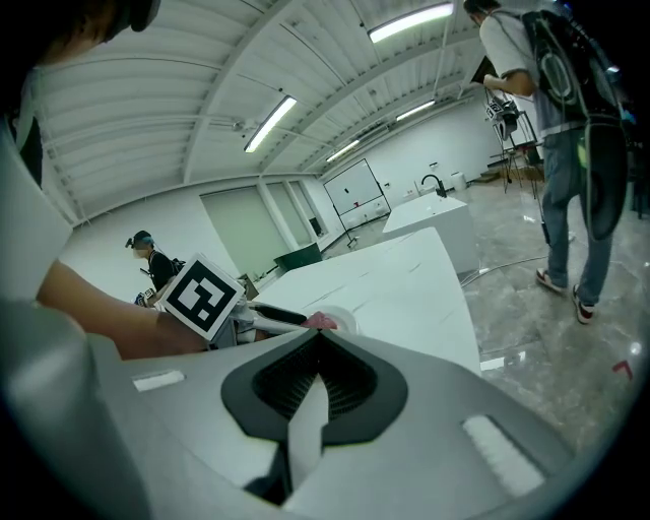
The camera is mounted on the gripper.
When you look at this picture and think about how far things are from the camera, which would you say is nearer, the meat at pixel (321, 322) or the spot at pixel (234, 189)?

The meat at pixel (321, 322)

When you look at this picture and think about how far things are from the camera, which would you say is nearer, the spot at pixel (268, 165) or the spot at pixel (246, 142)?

The spot at pixel (246, 142)

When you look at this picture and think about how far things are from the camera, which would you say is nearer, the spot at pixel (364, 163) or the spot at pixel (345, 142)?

The spot at pixel (364, 163)

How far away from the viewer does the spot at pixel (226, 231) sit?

About 2.90 m

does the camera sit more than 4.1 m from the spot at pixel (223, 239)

Nope

